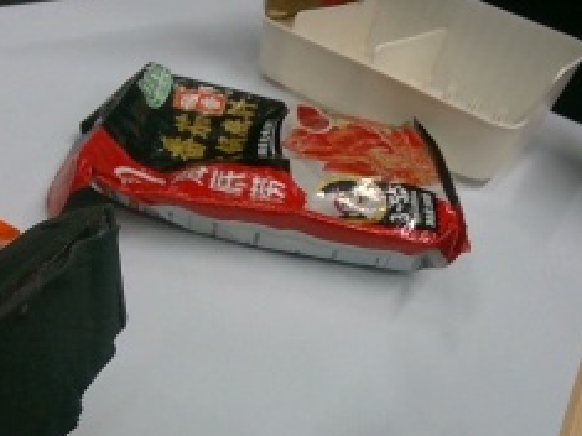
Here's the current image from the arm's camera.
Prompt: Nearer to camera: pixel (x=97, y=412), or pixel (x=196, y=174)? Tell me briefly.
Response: Comparing pixel (x=97, y=412) and pixel (x=196, y=174), the smaller distance from the camera belongs to pixel (x=97, y=412).

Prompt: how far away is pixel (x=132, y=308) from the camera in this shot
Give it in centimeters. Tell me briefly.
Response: Pixel (x=132, y=308) has a depth from the camera of 23.1 cm.

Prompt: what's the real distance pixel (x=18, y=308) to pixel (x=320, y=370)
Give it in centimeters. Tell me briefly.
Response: The distance of pixel (x=18, y=308) from pixel (x=320, y=370) is about 17.3 cm.

